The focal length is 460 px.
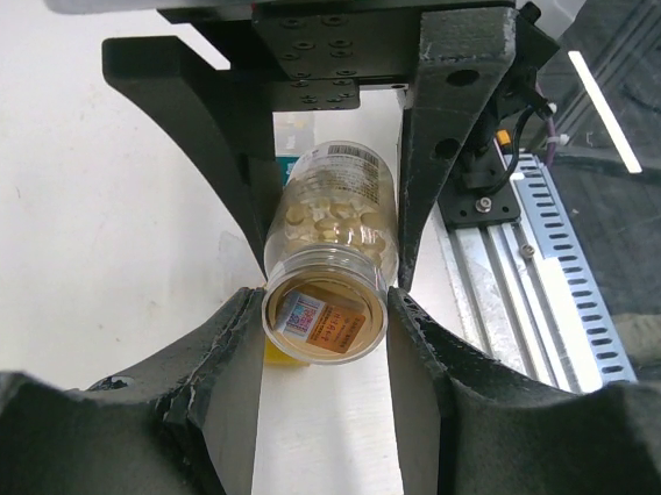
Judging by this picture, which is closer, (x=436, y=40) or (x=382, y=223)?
(x=436, y=40)

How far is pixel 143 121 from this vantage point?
41.5cm

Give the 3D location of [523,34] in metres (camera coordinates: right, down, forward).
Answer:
(0.127, -0.140, 0.297)

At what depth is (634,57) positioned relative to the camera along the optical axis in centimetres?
52.2

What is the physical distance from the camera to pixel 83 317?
13.17 inches

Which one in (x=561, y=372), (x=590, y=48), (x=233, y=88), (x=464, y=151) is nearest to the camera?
(x=233, y=88)

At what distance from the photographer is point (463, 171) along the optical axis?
41.5 centimetres

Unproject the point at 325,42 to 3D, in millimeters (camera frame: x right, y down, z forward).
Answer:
(-1, -54, 120)

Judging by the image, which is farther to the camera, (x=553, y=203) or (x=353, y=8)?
(x=553, y=203)

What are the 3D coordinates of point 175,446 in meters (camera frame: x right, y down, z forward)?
(-0.022, 0.029, 0.065)

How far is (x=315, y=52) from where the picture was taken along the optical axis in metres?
0.127

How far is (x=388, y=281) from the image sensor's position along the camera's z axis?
0.166 meters

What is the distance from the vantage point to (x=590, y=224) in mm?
414

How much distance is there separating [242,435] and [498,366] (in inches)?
2.45

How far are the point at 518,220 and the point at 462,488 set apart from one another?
0.379m

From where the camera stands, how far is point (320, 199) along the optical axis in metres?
0.166

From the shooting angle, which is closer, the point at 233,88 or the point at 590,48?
the point at 233,88

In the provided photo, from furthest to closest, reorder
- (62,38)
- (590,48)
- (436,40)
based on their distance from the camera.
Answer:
(590,48), (62,38), (436,40)

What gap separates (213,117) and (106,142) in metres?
0.323

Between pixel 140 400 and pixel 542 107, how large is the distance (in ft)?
1.145

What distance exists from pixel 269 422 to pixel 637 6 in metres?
0.651

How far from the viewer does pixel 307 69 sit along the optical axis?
0.461ft

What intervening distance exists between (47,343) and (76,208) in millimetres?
112
